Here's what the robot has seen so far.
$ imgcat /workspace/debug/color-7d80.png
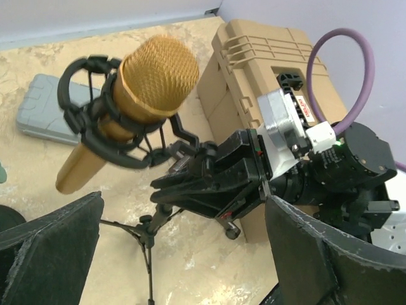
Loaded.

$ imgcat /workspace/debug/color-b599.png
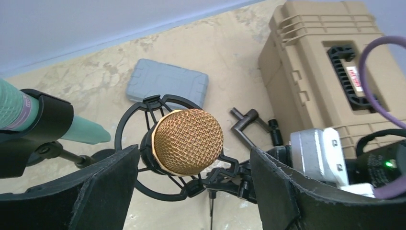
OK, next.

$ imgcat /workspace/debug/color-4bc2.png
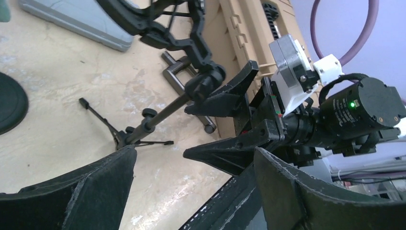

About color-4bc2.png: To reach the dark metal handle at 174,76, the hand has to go left.
